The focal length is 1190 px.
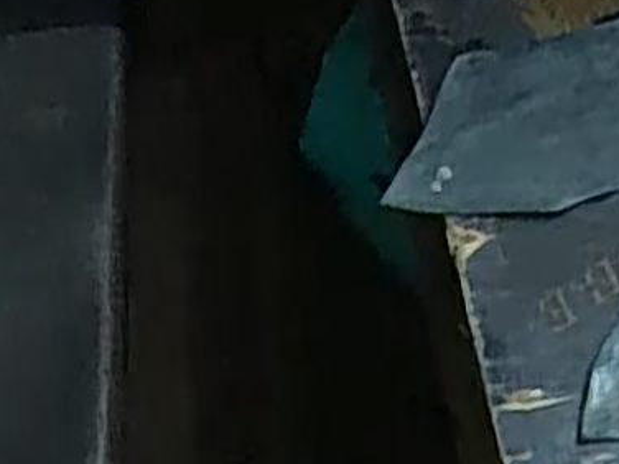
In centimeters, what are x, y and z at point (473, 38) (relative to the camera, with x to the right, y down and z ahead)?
(6.3, -7.4, 45.8)

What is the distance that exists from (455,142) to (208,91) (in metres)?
0.339

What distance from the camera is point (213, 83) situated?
736 millimetres

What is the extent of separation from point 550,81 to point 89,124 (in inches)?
18.94

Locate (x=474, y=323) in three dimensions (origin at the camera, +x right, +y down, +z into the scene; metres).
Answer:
(0.054, 0.030, 0.387)

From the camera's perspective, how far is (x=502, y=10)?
18.18 inches

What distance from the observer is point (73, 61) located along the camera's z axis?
81.3 centimetres

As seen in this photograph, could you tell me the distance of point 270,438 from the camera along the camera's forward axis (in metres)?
0.554

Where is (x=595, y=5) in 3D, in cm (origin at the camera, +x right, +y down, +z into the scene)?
(11.1, -8.7, 46.1)

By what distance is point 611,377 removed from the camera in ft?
1.218

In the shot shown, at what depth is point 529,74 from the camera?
445mm

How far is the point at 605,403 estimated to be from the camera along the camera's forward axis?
0.366 m

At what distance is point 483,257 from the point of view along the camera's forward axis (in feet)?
1.324

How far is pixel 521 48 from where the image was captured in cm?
45.2
